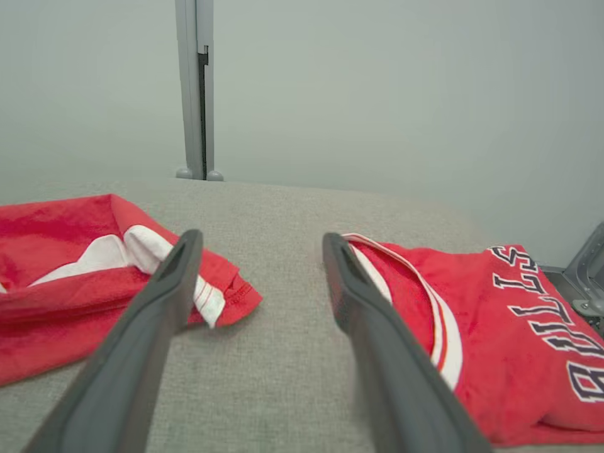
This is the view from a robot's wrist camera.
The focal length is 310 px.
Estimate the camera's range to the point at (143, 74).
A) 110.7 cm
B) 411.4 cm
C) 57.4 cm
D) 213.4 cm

C

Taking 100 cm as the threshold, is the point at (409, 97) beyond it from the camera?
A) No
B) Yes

A

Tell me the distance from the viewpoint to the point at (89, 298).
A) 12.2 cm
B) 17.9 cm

B

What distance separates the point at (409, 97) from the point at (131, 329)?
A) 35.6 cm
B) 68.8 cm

B

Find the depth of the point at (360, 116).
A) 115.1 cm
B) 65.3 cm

B

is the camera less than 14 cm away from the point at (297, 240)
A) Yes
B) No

B

